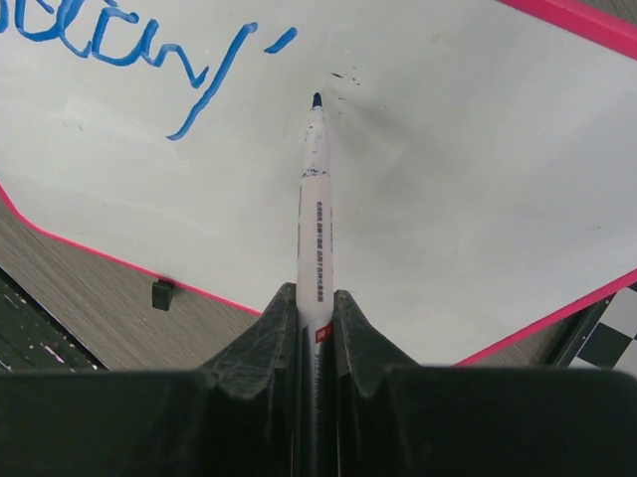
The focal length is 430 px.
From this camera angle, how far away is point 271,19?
5.49 inches

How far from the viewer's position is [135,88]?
18.2 cm

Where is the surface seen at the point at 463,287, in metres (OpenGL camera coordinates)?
(0.078, -0.027, -0.230)

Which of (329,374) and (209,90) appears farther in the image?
(209,90)

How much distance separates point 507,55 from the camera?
0.126 metres

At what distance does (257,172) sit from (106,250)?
0.595 feet

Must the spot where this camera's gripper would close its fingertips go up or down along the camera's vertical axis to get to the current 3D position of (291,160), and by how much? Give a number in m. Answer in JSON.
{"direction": "up", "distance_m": 0.054}

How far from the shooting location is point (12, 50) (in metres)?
0.184

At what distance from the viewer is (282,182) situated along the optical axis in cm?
20.4

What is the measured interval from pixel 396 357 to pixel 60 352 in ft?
1.260

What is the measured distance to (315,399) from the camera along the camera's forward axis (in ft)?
0.329

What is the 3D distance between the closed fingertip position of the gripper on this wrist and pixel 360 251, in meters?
0.086

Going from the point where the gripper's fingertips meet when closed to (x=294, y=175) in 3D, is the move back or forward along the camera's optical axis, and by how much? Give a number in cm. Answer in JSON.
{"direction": "forward", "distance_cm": 4.8}

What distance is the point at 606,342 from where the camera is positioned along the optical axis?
36.1 centimetres

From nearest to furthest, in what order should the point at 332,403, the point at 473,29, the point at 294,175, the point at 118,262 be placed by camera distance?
the point at 332,403 < the point at 473,29 < the point at 294,175 < the point at 118,262

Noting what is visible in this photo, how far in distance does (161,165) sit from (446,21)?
153 millimetres

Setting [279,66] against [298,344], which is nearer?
[298,344]

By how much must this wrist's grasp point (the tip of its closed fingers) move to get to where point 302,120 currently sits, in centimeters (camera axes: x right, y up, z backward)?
(-0.6, 6.6, -2.0)

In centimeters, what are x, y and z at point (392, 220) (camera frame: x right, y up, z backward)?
(3.5, 0.9, -20.2)

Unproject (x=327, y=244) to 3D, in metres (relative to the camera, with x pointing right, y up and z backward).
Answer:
(0.003, -0.002, -0.123)

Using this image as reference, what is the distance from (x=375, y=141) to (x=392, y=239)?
0.063 metres

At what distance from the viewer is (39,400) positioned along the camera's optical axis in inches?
1.31

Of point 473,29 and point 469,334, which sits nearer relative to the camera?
point 473,29

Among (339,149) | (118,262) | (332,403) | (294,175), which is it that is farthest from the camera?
(118,262)

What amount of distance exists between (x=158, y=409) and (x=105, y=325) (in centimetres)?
38.4

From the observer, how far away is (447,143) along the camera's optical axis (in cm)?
15.8

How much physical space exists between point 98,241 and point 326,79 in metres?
0.238
